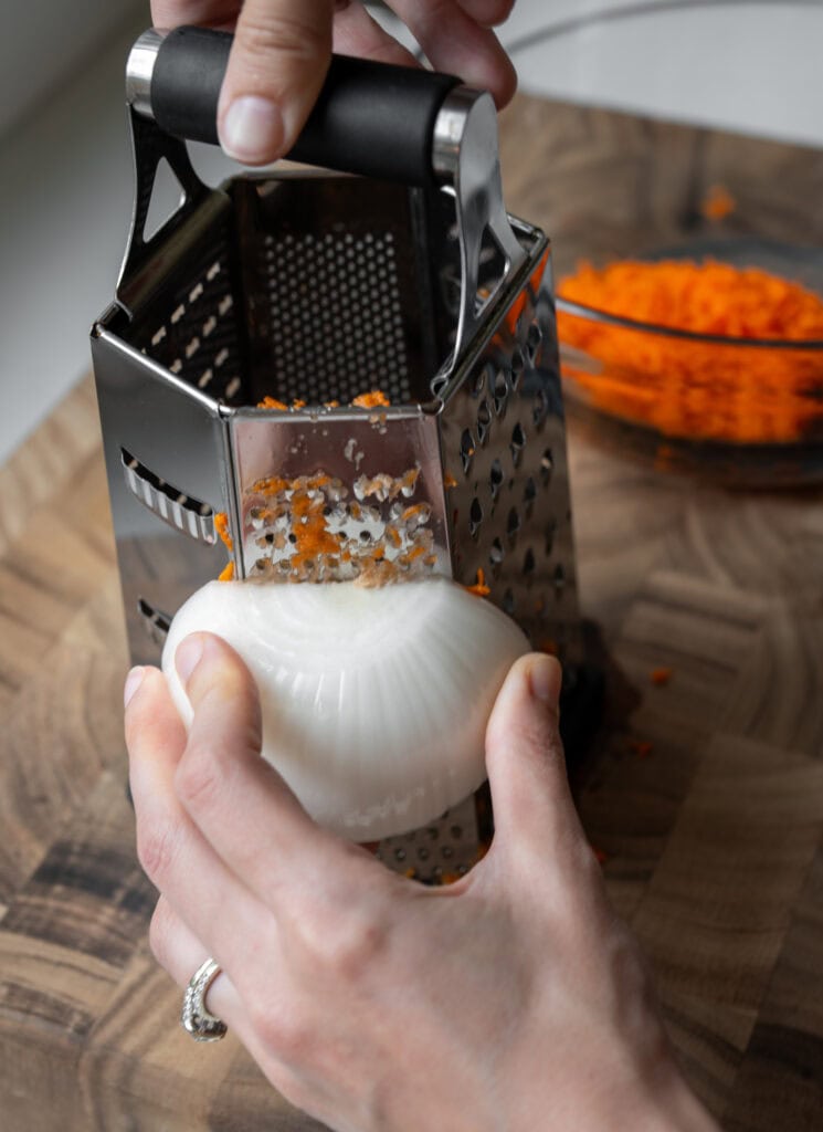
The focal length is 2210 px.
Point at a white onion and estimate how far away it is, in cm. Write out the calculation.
Position in the image: (363, 691)
Edge pixels: (177, 616), (482, 742)
Span in pixels = sqrt((482 - 177)**2 + (742 - 616)**2) = 330 px
Actual span ~ 7.1 cm
Distance from the camera = focal length * actual span / span in pixels = 2210 * 7.1 / 330 = 47.5 cm
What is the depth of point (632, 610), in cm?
63.4
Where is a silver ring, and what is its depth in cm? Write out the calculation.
Position in the image: (198, 1005)
Edge pixels: (201, 1040), (206, 960)
Span in pixels = sqrt((206 - 201)**2 + (1040 - 960)**2) = 80 px
Actual span ~ 1.8 cm
Distance from the camera = focal length * actual span / span in pixels = 2210 * 1.8 / 80 = 49.7 cm
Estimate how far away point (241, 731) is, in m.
0.45
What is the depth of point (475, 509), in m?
0.52
